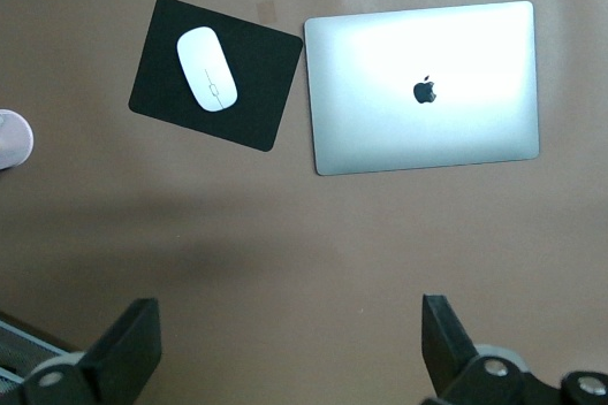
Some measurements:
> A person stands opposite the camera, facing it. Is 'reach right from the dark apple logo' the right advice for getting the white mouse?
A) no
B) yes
B
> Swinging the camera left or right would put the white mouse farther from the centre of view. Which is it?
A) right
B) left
A
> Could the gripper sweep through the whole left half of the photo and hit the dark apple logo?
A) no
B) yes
A
